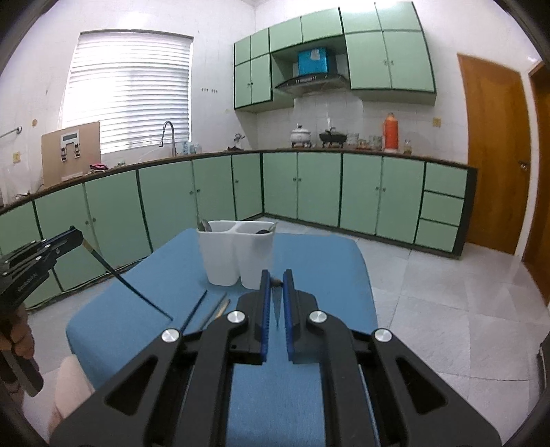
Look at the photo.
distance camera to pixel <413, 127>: 63 in.
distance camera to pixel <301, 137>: 82 in.
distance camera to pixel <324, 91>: 81 in.
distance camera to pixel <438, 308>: 34 in.
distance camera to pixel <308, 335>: 3 in.
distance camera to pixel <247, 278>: 16 in.
